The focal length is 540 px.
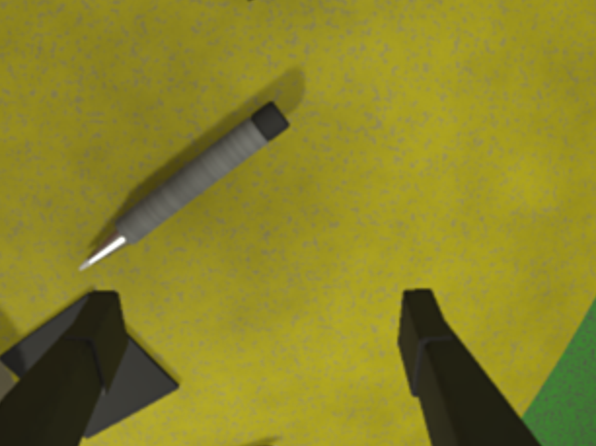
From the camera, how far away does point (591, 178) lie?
0.261 metres

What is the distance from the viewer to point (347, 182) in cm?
24.3

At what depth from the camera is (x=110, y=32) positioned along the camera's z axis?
203 mm

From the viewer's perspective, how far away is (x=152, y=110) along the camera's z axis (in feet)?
0.715

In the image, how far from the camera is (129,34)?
204 mm

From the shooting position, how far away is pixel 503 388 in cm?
31.0

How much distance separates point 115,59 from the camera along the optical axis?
0.207 m

